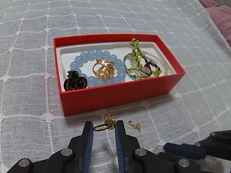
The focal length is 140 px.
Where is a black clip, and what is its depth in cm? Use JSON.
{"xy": [75, 82], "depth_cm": 14.7}
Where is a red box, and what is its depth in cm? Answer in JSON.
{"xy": [121, 92], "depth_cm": 16.9}
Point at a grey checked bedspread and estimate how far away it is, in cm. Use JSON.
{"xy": [10, 34], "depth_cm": 25.6}
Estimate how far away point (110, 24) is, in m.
0.34
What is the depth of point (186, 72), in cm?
28.0
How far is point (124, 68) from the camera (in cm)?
19.1
